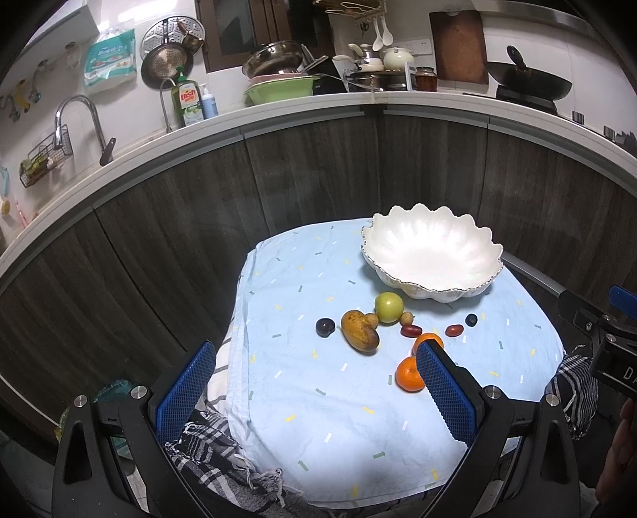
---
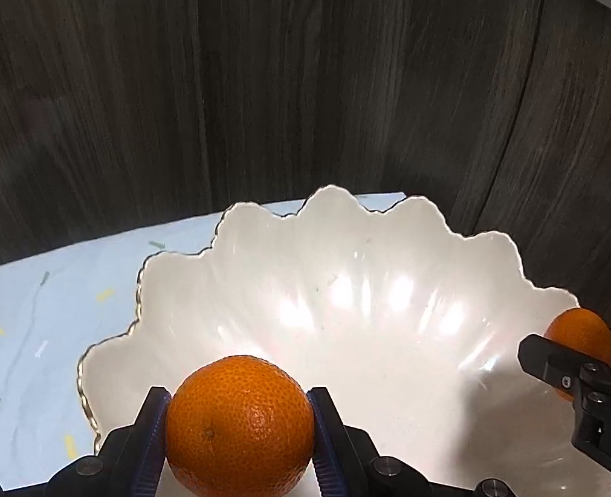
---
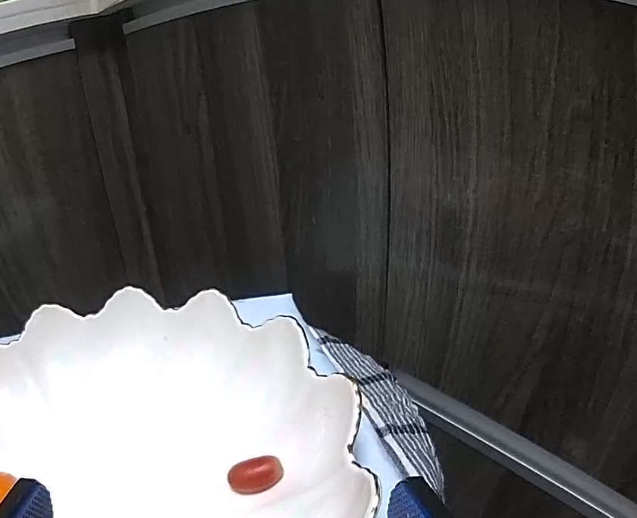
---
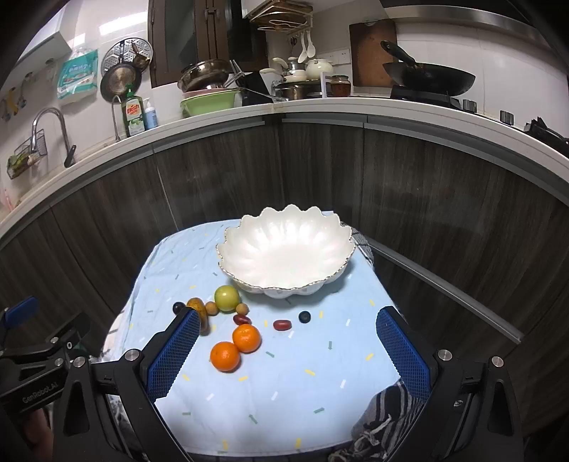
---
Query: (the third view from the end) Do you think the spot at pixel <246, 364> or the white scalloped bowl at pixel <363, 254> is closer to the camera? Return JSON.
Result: {"estimate": "spot at pixel <246, 364>"}
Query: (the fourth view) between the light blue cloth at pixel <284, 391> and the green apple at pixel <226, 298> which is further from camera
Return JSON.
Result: {"estimate": "green apple"}
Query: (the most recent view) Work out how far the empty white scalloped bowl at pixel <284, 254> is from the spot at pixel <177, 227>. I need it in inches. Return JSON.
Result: {"estimate_in": 16.4}
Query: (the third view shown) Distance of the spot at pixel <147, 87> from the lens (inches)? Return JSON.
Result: {"estimate_in": 19.6}
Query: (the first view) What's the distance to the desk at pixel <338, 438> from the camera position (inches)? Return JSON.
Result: {"estimate_in": 9.7}
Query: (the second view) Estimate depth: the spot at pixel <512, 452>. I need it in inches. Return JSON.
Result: {"estimate_in": 7.0}
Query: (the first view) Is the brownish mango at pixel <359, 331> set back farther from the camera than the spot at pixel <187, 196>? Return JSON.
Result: {"estimate": false}
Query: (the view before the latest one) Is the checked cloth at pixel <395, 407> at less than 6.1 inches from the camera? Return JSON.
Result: {"estimate": false}
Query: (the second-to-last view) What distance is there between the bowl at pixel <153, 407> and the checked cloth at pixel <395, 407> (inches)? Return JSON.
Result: {"estimate_in": 6.4}
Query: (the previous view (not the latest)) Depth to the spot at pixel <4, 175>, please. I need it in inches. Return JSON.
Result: {"estimate_in": 17.8}
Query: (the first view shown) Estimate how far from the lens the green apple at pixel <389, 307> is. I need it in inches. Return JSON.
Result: {"estimate_in": 14.1}
